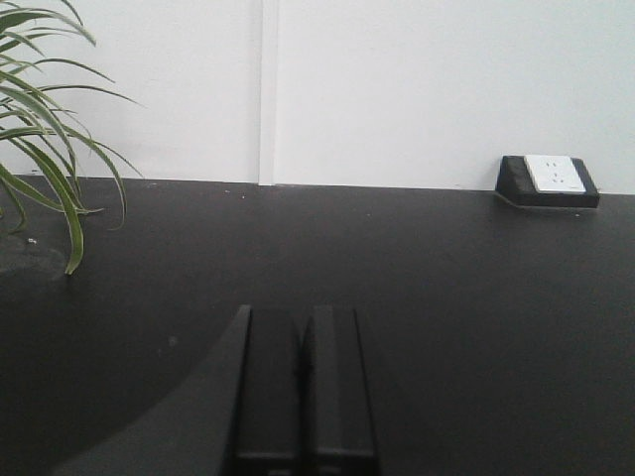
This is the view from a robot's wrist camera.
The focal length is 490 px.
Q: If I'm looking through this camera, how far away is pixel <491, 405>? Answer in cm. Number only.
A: 37
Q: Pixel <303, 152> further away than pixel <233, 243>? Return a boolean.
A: True
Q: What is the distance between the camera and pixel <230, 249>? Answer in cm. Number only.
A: 61
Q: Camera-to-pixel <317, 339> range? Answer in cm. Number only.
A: 10
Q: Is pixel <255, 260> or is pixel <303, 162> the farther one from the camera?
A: pixel <303, 162>
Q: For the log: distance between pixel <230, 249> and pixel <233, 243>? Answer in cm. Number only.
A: 2
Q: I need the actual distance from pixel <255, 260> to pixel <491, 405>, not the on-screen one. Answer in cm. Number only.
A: 31
